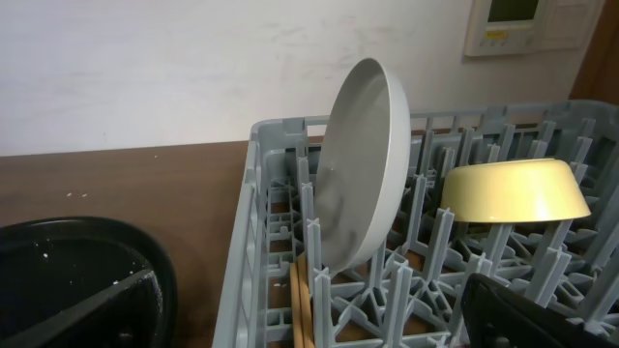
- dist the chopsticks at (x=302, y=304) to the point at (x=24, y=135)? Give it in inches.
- ~25.7 in
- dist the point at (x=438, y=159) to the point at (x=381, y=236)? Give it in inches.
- ~11.6 in
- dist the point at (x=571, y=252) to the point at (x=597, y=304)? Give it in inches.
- ~3.5 in
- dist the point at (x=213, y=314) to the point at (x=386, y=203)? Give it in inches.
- ~7.6 in
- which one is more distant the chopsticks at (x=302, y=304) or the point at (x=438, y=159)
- the point at (x=438, y=159)
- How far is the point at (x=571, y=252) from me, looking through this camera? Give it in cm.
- ~31.1 cm
